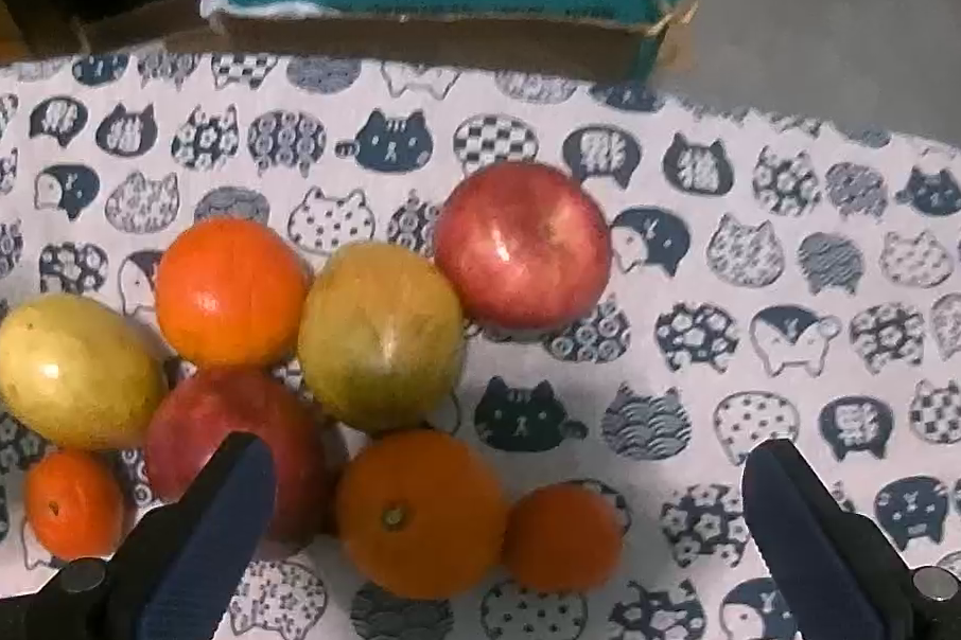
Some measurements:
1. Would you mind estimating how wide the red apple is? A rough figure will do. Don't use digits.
seven centimetres
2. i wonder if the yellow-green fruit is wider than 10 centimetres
no
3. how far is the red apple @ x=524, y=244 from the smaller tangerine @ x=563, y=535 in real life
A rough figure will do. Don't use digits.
eleven centimetres
